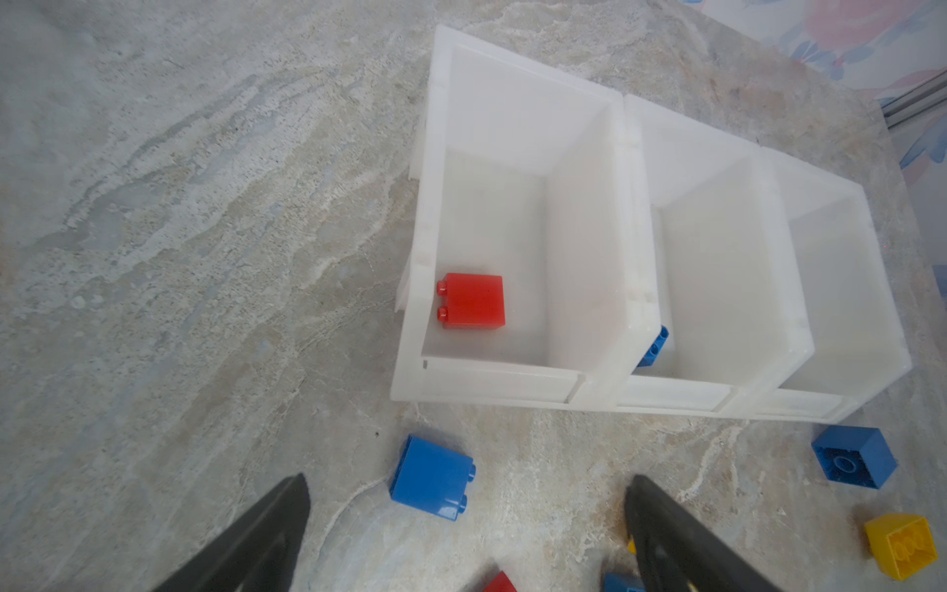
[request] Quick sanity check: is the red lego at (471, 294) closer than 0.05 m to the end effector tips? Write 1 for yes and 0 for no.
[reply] 0
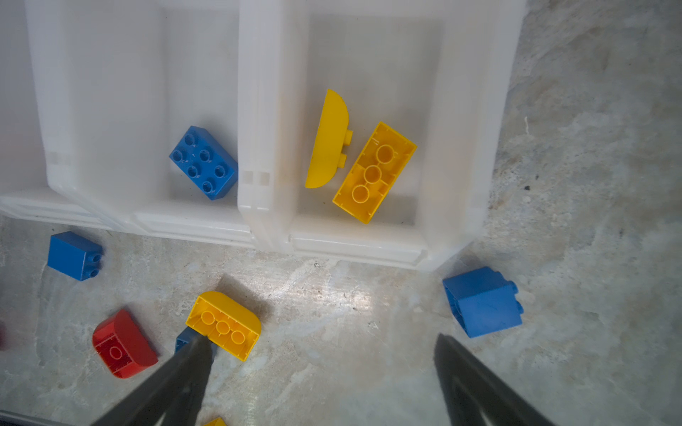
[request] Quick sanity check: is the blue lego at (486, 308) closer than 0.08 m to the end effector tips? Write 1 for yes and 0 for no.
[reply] 0
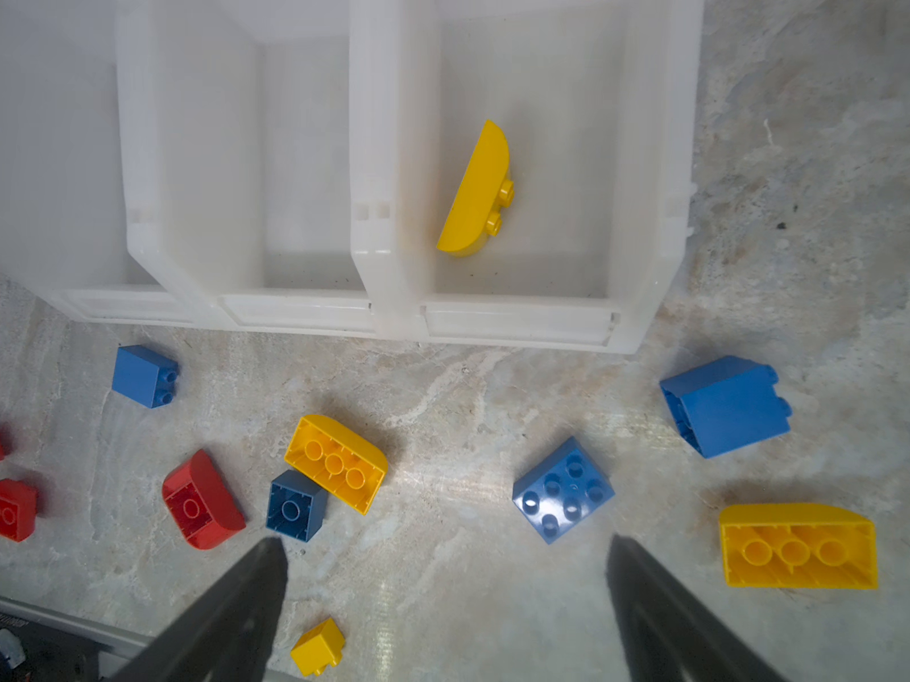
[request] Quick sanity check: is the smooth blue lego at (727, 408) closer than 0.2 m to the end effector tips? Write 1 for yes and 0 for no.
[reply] 1
